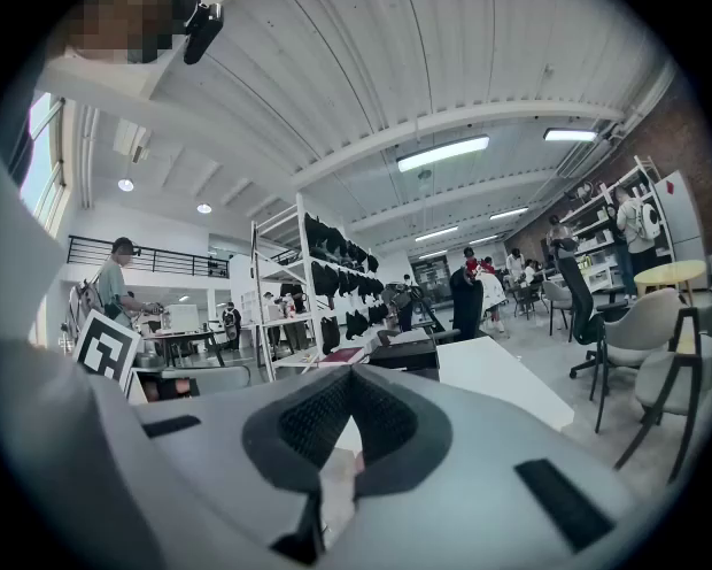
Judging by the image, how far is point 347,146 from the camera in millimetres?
1693

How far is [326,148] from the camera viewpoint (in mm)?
1704

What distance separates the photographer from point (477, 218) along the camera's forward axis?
380.2 centimetres

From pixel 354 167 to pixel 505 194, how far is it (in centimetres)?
358.2

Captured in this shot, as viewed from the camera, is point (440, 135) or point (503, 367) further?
point (440, 135)

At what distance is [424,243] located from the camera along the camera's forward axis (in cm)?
423.6

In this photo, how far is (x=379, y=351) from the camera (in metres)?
0.665

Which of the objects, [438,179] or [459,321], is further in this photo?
[438,179]

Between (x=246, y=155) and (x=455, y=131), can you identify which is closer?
(x=246, y=155)

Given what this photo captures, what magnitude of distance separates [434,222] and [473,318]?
367.1 centimetres

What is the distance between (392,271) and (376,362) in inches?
159.59

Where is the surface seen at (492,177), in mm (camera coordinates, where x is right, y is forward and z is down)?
(2639, 2505, -2051)

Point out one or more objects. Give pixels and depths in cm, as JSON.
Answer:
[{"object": "box", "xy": [403, 355], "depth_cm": 56.2}]

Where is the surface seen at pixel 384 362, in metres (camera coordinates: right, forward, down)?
(0.100, 0.584, 0.276)

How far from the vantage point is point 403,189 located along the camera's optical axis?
108.09 inches

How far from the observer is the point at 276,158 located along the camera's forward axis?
5.400 feet

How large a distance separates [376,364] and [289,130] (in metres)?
2.158

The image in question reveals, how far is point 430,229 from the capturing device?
14.084ft
